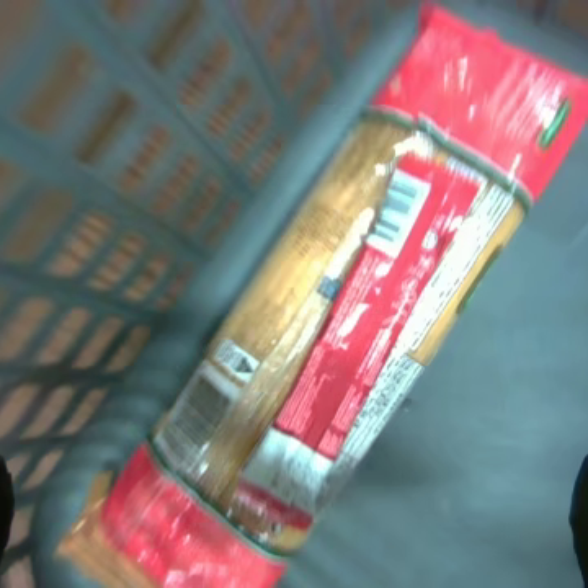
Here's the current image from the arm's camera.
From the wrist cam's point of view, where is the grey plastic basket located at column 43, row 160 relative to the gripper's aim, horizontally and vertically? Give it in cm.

Left: 6.8 cm; up: 4.0 cm.

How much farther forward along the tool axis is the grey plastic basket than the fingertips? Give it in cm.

8.2 cm.

